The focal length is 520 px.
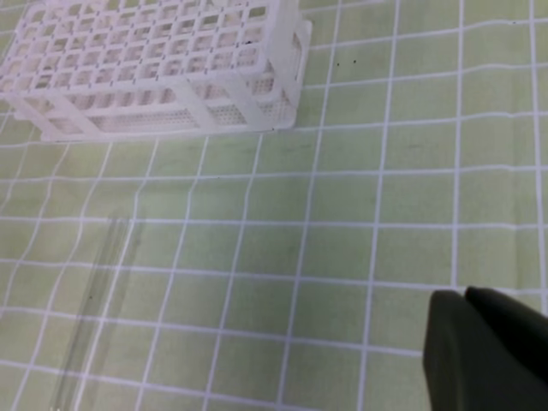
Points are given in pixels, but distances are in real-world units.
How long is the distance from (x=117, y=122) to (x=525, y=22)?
31.4 centimetres

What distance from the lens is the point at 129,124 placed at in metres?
0.431

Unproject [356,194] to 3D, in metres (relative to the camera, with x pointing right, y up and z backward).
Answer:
(0.062, 0.017, -0.349)

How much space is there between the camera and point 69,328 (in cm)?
38.2

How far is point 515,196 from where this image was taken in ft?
1.021

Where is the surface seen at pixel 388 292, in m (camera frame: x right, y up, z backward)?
(0.074, -0.044, -0.313)

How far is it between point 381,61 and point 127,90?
0.188 m

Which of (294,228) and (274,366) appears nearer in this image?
(274,366)

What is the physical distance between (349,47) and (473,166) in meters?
0.142

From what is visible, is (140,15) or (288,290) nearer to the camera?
(288,290)

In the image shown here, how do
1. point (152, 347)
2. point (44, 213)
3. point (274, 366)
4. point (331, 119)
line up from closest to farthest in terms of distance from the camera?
1. point (274, 366)
2. point (152, 347)
3. point (331, 119)
4. point (44, 213)

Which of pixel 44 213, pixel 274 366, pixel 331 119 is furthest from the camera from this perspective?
pixel 44 213

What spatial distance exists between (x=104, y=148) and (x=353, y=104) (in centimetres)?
21.6

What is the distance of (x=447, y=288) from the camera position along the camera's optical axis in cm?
30.2

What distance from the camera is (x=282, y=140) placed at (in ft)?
1.278

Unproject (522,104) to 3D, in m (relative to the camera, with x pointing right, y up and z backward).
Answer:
(0.164, 0.074, -0.335)

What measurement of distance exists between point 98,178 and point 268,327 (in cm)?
20.7

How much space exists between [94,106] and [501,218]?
309mm

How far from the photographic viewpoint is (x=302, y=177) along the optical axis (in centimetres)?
36.9

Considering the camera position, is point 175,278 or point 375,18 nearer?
point 175,278

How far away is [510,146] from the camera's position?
32.5cm

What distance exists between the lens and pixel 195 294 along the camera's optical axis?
358mm

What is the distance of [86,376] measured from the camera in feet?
1.180
